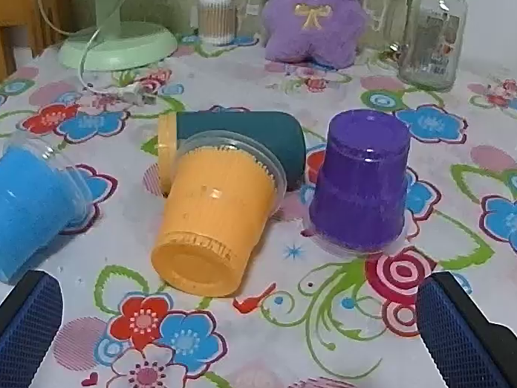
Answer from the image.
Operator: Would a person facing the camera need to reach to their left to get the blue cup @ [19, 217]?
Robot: no
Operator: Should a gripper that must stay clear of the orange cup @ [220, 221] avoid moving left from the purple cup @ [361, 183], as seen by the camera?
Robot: yes
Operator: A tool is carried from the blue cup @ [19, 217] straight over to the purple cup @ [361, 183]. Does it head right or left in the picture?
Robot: right
